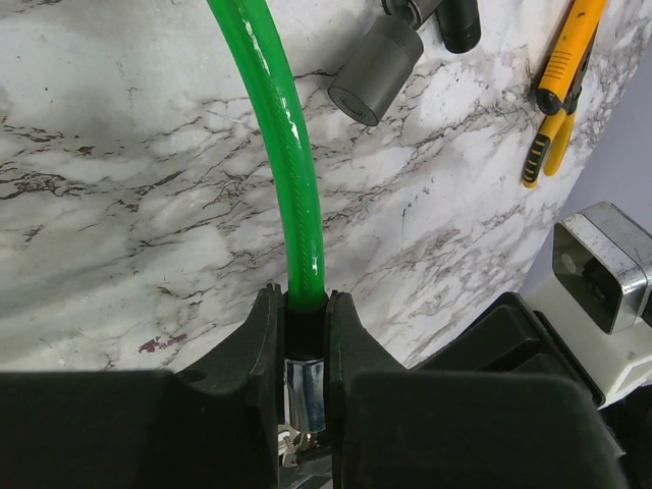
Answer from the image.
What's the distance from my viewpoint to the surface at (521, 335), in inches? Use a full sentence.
From where the picture was taken, the surface at (521, 335) is about 7.0in away.
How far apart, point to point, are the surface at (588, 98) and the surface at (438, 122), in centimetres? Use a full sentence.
Measured in 3D, the distance from the surface at (588, 98) to the surface at (438, 122) is 27.3cm.
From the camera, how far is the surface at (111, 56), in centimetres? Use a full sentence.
In camera coordinates, the surface at (111, 56) has a depth of 13.1cm.
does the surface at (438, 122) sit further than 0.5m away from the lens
No
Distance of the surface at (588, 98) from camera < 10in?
No
